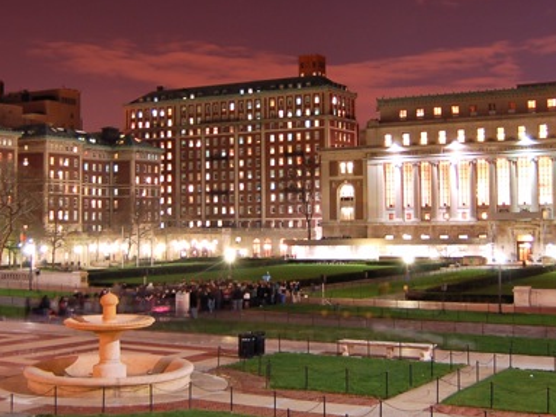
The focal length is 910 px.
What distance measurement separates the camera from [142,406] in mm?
25032

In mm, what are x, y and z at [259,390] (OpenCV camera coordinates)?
(-558, 5340, 27438)

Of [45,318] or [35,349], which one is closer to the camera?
[35,349]

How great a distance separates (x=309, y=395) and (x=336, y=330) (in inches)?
659

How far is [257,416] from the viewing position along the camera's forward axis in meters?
23.5

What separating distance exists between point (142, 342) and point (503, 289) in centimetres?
3010

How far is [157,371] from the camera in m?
29.8

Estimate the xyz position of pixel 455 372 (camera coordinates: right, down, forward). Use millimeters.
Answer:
(5766, 5320, 30224)

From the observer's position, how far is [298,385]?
2788 centimetres

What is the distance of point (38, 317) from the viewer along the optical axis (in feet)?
164

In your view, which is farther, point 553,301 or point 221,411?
point 553,301

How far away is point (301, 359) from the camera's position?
1323 inches

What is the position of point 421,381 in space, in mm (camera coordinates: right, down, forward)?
(4426, 5300, 28606)

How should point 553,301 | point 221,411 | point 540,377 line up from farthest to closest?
1. point 553,301
2. point 540,377
3. point 221,411

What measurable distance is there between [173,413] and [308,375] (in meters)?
6.91

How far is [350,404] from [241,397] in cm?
324

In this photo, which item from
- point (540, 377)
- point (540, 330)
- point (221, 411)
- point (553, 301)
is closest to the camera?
point (221, 411)

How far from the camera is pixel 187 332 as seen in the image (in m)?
43.0

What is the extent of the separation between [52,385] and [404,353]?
13.3 m

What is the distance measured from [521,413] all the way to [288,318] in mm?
24980

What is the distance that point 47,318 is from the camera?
49387mm

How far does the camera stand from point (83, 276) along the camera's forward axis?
249 feet

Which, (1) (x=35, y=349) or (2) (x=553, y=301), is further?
(2) (x=553, y=301)
